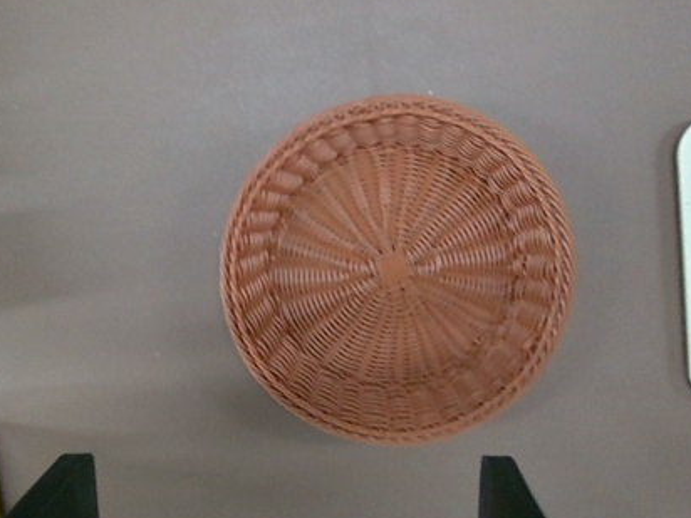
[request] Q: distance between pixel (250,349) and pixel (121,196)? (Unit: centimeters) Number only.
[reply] 18.3
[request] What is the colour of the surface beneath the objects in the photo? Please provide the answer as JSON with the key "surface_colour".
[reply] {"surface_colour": "grey"}
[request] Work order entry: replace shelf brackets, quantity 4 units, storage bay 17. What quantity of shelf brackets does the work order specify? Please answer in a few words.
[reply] 4 units
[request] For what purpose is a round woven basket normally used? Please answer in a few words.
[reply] Holding or serving items
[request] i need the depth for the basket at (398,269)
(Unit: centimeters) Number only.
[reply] 57.8
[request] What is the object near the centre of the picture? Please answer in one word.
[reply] Basket
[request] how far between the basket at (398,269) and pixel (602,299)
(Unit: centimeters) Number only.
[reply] 19.2
